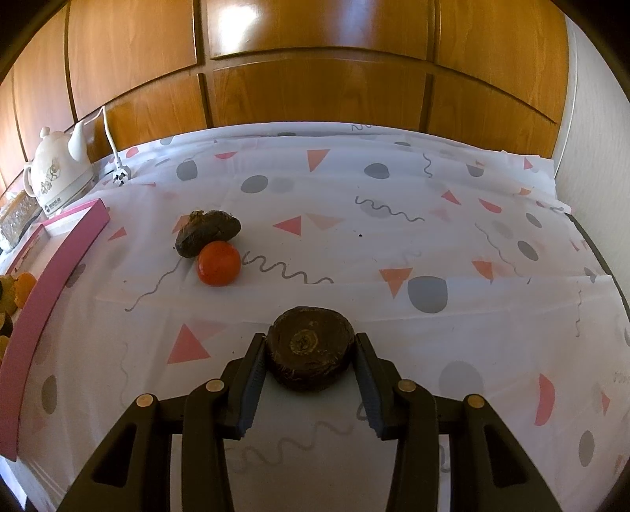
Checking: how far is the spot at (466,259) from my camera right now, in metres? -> about 0.168 m
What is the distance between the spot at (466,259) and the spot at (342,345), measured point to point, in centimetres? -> about 13.8 cm
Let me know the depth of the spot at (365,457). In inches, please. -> about 3.3 in
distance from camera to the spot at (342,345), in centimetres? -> about 10.4 cm
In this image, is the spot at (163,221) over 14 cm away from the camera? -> yes
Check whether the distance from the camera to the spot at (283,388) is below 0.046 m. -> no
